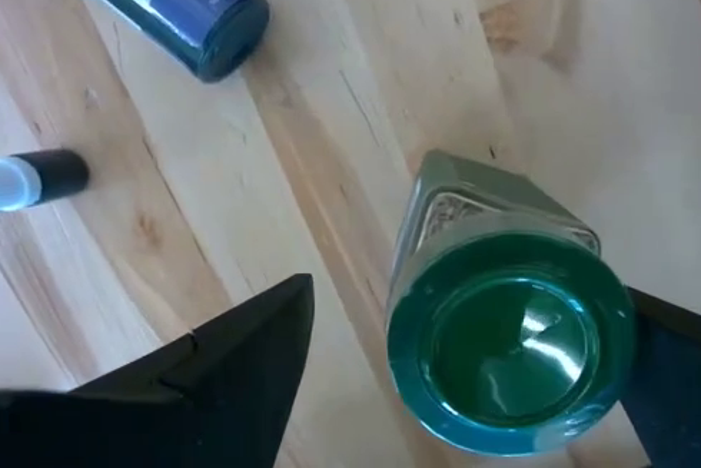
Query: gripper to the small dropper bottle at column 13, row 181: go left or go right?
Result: Left.
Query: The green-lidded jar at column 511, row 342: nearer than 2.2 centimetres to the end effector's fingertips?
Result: nope
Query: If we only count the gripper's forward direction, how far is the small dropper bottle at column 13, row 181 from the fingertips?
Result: 2.1 inches in the pointing direction.
